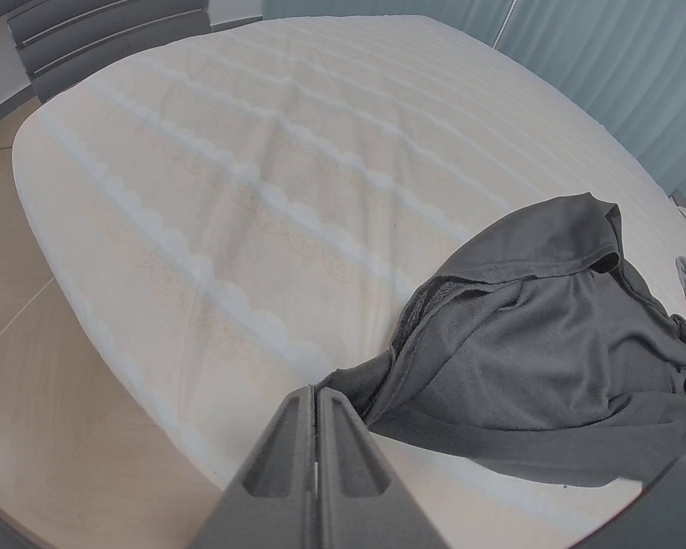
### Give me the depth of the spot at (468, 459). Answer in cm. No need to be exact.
Roughly 13 cm

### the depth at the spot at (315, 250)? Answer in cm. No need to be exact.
Roughly 17 cm

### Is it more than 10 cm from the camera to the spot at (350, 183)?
Yes

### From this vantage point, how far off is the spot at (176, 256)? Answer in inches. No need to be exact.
Roughly 6 in

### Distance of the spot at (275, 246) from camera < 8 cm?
No

